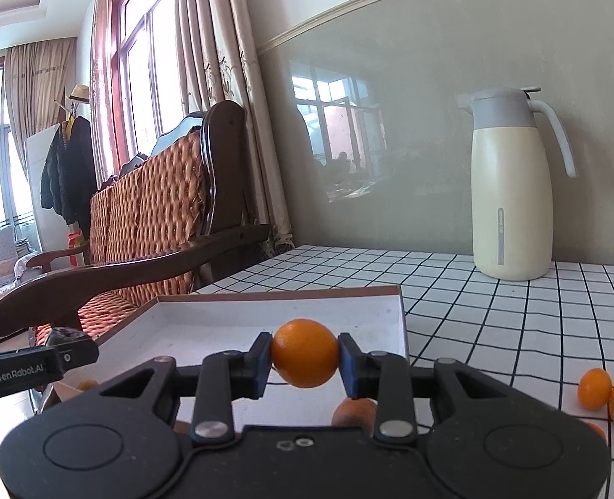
Camera distance of the cream thermos jug at pixel [510, 191]? Report lengths in meters.
Approximately 0.352 meters.

What distance separates the point at [148, 92] from the cream thermos jug at pixel [510, 191]? Report lengths in meters.
My estimate is 1.709 meters.

Taking the point at [308, 15] as the reference, how far behind it is the point at [131, 131] in depth? Report lengths in meters.
1.059 meters, approximately.

Kindly provide the distance between the tray at pixel [372, 323] and the point at [131, 131]. Report lengths in meters.
It comes to 2.002 meters.

